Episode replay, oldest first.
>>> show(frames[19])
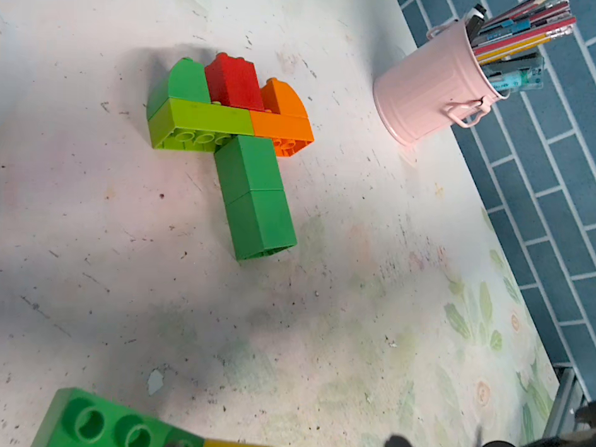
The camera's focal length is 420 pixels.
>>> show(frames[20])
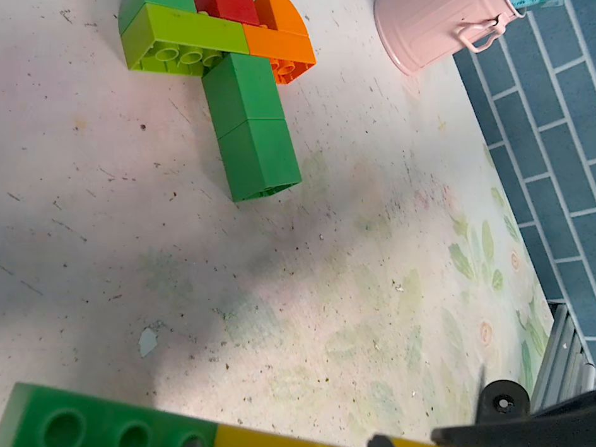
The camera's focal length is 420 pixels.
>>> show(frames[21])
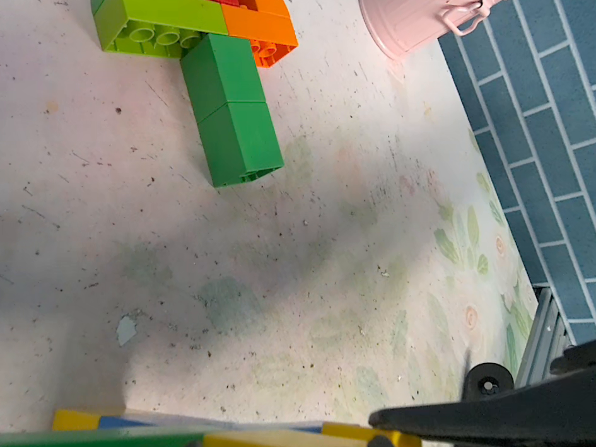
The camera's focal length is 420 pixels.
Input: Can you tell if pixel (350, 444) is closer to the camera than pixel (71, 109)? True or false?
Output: True
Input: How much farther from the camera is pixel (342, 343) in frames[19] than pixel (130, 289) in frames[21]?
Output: 148 millimetres
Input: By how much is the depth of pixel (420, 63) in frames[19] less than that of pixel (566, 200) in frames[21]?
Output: 168 millimetres
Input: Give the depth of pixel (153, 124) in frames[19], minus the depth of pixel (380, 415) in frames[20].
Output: -42 millimetres
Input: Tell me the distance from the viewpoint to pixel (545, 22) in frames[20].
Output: 569 millimetres
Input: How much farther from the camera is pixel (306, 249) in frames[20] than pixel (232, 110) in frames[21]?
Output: 64 millimetres
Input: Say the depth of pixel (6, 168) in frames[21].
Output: 179 millimetres
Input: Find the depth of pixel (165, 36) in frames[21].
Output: 235 millimetres
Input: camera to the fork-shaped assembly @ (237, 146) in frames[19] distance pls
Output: 295 millimetres
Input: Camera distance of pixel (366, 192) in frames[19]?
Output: 440 millimetres
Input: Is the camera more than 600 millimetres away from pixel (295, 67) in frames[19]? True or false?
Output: False
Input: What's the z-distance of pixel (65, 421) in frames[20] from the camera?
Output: 87 millimetres
